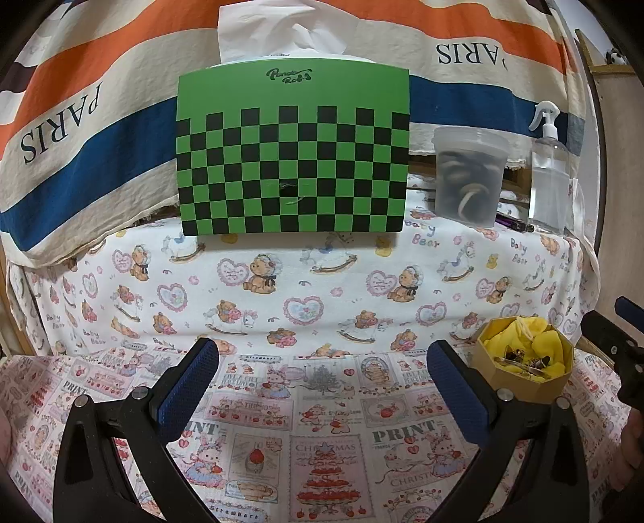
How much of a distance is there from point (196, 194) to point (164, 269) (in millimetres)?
91

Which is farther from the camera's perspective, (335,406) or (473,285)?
(473,285)

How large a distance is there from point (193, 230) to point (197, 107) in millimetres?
95

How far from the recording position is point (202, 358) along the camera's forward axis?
0.089 m

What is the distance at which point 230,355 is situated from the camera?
24.2cm

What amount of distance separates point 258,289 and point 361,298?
0.308 ft

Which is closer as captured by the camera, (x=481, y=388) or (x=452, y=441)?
(x=481, y=388)

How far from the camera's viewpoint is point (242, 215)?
0.172m

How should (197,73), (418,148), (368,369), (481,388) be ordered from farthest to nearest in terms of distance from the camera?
(418,148) → (368,369) → (197,73) → (481,388)

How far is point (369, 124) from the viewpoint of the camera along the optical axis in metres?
0.150

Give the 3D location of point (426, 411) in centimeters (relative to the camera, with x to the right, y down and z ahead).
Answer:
(9.3, 12.5, 17.6)

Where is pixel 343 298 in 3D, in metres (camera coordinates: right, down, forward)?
(0.021, 0.027, 0.224)

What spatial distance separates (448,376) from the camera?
0.271ft

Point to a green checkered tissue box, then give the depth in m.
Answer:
(293, 153), 0.156 m

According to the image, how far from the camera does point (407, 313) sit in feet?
0.773

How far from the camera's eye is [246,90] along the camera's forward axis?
5.23 inches

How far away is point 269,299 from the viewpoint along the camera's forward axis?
0.724 feet

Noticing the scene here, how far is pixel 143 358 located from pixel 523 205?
1.971 feet
